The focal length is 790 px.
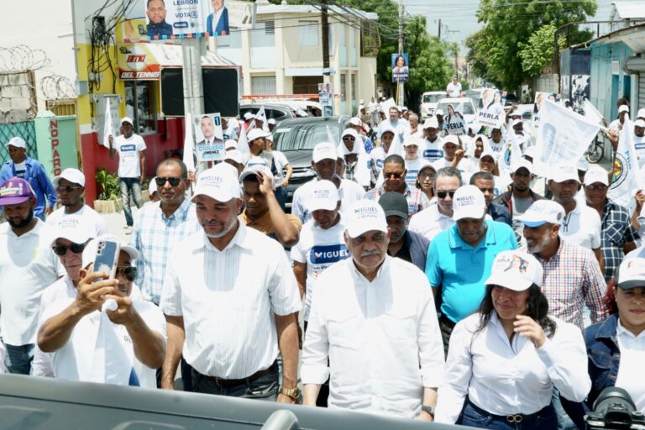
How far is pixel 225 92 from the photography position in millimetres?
9344

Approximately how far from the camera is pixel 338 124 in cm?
1641

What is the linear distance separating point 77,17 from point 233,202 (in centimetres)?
1351

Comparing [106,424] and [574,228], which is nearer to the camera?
[106,424]

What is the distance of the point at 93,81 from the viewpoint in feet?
55.1

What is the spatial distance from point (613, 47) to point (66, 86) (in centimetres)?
2082

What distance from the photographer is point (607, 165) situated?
79.3 feet

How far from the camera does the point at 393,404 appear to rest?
11.9 feet

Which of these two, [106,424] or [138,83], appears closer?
[106,424]

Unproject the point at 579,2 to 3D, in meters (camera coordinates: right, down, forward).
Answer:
(18.28, -15.11, 56.38)

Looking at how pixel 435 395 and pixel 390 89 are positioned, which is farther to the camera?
pixel 390 89

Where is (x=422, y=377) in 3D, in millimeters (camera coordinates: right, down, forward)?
(470, 767, 3734)

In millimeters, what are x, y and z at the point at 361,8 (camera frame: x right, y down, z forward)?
(3229, -17050, 65438)

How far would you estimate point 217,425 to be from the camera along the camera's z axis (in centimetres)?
164

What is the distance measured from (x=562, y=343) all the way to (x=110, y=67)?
1572 cm

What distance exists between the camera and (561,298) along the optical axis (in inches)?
187

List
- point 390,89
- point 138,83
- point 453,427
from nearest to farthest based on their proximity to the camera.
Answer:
point 453,427 → point 138,83 → point 390,89

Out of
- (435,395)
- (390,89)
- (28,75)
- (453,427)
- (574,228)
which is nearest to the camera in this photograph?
(453,427)

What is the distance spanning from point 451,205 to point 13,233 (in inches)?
127

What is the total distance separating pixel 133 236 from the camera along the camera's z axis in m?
5.70

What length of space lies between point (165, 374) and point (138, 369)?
0.60 meters

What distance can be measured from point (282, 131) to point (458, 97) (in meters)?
25.3

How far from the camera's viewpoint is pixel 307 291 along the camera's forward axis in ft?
18.4
